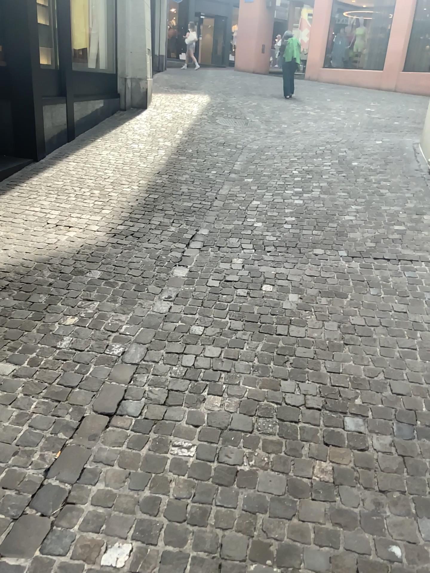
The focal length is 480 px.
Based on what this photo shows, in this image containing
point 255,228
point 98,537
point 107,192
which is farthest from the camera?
point 107,192

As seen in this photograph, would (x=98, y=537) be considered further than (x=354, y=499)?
No

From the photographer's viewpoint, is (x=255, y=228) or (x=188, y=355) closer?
(x=188, y=355)

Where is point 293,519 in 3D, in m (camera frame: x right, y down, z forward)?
(0.29, 0.87, 1.73)

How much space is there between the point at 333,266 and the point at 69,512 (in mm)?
2573

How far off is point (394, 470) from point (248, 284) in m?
1.68

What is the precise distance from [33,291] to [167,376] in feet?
4.11

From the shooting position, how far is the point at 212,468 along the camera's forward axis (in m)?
1.94

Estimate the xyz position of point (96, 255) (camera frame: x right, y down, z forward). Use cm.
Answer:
(-91, -19, 368)

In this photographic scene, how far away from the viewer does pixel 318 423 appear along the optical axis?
2178mm

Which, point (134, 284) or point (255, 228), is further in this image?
point (255, 228)

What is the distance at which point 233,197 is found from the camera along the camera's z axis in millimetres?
4973

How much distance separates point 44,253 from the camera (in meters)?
3.66

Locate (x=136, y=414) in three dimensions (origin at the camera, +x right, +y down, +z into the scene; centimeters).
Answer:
(-36, 62, 221)

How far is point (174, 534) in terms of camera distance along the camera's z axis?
165 cm

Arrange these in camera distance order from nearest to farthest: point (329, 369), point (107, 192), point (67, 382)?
point (67, 382) → point (329, 369) → point (107, 192)

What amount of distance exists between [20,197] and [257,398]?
3.51 m

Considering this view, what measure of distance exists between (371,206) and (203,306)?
2502 mm

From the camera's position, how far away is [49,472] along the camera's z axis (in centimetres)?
188

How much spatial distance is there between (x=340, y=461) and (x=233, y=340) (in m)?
0.98

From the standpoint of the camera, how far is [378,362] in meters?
2.58

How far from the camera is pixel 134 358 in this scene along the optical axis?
2592mm

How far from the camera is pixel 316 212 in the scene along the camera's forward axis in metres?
4.63
